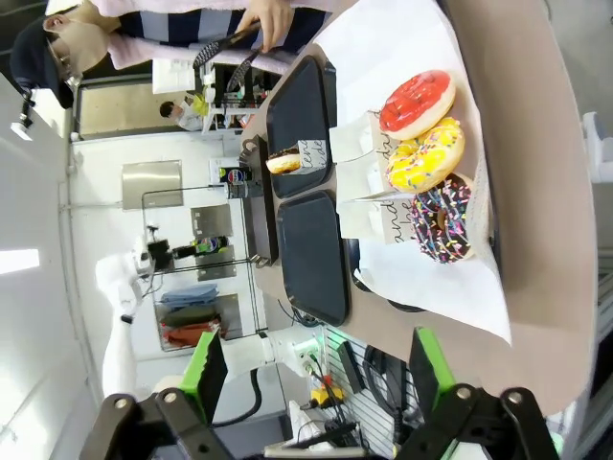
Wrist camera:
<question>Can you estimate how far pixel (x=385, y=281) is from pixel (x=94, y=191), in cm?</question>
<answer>About 266.2 cm.</answer>
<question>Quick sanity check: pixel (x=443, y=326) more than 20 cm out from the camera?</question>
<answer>Yes.</answer>
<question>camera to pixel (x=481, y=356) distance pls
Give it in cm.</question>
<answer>About 34.4 cm.</answer>
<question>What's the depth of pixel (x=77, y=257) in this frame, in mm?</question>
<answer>About 2320 mm.</answer>
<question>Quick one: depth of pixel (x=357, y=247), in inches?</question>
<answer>About 22.5 in.</answer>
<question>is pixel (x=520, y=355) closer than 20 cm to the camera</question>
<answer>No.</answer>
